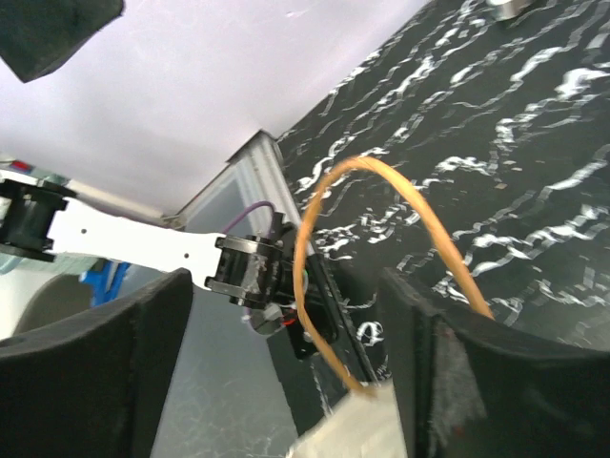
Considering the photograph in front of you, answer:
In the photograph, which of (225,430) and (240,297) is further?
(225,430)

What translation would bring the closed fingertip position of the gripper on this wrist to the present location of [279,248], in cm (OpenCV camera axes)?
(-2.2, 0.2, 29.4)

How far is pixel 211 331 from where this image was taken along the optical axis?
622 mm

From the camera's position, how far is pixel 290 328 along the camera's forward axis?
1.698ft

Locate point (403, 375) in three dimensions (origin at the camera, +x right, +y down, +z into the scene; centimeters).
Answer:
(3.0, 4.4, 11.5)

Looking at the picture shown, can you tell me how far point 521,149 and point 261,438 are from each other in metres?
0.48

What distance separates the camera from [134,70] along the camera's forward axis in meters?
0.53

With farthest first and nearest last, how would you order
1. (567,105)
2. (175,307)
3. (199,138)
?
1. (199,138)
2. (567,105)
3. (175,307)

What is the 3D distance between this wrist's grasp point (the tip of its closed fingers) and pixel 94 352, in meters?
0.08

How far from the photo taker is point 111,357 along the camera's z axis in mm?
82

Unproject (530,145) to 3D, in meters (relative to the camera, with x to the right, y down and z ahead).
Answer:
(0.243, -0.094, 0.402)

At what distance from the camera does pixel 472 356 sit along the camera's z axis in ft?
0.23

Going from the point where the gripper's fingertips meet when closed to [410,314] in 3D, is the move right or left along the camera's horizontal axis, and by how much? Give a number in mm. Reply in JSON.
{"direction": "right", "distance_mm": 38}

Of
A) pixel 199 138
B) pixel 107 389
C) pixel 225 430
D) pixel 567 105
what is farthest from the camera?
pixel 199 138

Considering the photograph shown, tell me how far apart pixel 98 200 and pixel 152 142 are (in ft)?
0.52

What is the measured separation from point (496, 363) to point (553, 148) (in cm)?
41.1

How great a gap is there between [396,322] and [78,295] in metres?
1.15

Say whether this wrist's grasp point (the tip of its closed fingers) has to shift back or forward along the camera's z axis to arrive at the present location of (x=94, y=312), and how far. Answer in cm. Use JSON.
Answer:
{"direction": "back", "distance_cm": 5.4}

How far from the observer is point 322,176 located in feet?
1.87

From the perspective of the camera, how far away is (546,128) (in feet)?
1.30

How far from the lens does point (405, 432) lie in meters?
0.11

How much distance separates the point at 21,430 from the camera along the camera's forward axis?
5.9 cm

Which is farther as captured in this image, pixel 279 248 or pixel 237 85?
pixel 237 85

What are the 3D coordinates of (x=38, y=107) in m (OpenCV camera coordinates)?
(-0.381, -0.178, 0.528)

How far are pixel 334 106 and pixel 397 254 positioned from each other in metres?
0.28

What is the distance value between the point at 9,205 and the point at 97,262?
47.0 centimetres
